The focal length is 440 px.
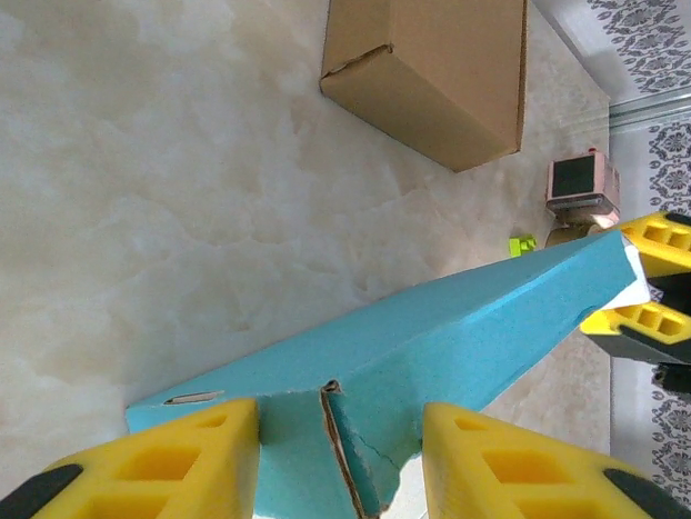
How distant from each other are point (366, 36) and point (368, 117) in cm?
5.3

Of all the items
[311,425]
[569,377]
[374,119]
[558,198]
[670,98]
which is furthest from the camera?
[670,98]

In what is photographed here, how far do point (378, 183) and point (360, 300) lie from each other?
0.251 feet

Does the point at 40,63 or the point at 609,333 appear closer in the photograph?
the point at 40,63

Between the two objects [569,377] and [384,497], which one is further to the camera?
[569,377]

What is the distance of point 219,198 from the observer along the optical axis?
20.3 centimetres

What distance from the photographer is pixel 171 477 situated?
72 millimetres

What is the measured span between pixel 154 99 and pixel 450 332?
6.11 inches

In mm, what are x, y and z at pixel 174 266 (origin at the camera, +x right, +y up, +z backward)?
(-74, -3, -187)

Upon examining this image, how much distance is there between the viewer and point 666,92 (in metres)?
0.68

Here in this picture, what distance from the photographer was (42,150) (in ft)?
0.50

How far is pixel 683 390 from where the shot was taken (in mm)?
256

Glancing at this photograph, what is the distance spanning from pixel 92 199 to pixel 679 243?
30.8 cm

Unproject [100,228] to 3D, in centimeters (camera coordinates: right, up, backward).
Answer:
(-9.5, 1.2, -16.6)

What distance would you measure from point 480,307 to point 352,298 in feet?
0.47

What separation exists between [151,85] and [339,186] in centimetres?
11.3

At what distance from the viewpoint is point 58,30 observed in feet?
0.52

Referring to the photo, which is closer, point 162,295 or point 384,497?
point 384,497

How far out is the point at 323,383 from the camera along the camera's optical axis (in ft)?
0.27

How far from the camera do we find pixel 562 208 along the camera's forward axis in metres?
0.48

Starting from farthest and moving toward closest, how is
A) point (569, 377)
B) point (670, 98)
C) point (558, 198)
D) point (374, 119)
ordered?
point (670, 98) > point (569, 377) > point (558, 198) > point (374, 119)

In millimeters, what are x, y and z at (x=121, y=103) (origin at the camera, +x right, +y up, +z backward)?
(-90, 63, -174)

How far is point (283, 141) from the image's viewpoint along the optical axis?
231mm
